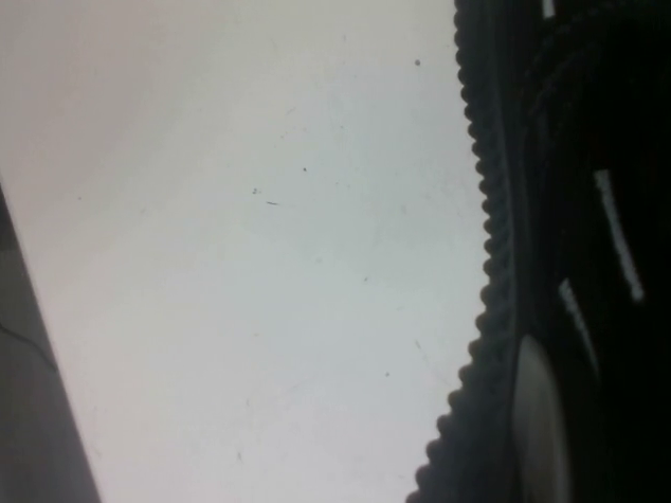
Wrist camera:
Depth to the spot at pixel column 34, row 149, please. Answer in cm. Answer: 34.2 cm.
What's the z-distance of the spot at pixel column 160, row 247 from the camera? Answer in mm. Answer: 348 mm.
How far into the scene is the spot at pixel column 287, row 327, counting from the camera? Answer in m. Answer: 0.355 m.
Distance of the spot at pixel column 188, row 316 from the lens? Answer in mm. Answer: 346 mm.
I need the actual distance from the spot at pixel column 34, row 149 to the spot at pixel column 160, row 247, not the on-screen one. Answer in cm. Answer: 8.4 cm.
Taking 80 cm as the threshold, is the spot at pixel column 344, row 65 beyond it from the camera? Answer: Nope.
